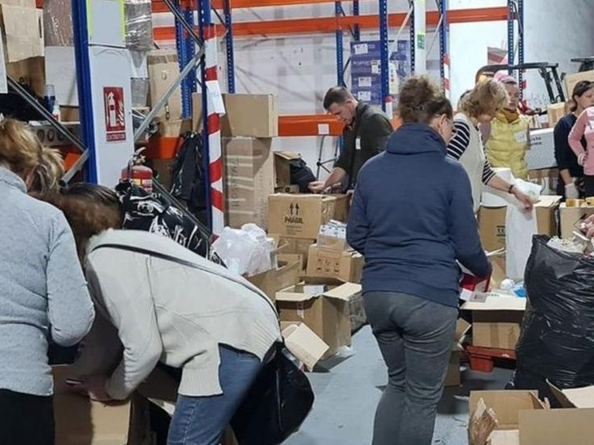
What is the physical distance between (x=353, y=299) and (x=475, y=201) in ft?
2.84

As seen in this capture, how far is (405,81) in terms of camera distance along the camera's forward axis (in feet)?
9.13

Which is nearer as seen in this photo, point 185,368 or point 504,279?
point 185,368

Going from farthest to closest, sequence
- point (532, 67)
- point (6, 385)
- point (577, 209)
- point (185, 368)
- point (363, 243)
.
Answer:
1. point (532, 67)
2. point (577, 209)
3. point (363, 243)
4. point (185, 368)
5. point (6, 385)

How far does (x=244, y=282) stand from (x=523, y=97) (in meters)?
8.18

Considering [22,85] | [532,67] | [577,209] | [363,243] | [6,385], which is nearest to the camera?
[6,385]

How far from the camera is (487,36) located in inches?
365

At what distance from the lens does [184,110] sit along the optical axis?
6.42 meters

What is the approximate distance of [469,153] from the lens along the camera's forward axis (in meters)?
4.55

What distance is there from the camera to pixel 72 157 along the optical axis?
13.1 feet

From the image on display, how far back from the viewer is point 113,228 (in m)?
2.26

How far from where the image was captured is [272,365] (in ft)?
8.04

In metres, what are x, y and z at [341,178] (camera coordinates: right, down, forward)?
(0.28, -0.28, 5.63)

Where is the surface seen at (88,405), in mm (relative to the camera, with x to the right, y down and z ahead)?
(-540, 477, 2363)

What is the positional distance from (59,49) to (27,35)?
241 millimetres

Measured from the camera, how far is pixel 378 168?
8.91ft

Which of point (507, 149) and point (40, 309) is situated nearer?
point (40, 309)

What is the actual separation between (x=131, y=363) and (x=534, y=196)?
3.37 metres

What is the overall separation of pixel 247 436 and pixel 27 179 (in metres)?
0.94

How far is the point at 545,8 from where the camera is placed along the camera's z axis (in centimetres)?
1107

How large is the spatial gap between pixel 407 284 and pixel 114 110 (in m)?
1.74

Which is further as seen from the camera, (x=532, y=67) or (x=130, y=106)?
(x=532, y=67)

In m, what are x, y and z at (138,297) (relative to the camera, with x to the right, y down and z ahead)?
(-0.38, 0.18, 2.15)
